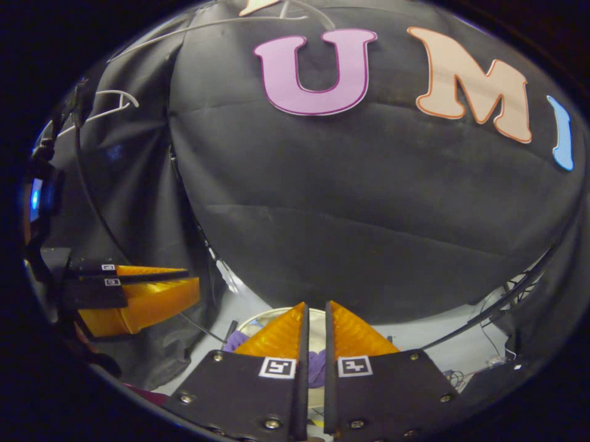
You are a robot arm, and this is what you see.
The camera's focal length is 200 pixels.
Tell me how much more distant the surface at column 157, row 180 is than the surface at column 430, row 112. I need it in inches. Approximately 10.5 inches
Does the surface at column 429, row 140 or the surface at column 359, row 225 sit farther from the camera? The surface at column 359, row 225
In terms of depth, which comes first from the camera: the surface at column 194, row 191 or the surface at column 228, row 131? The surface at column 228, row 131
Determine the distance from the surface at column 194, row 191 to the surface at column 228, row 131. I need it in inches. Approximately 10.8 inches
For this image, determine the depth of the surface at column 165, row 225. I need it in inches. Approximately 23.6 inches
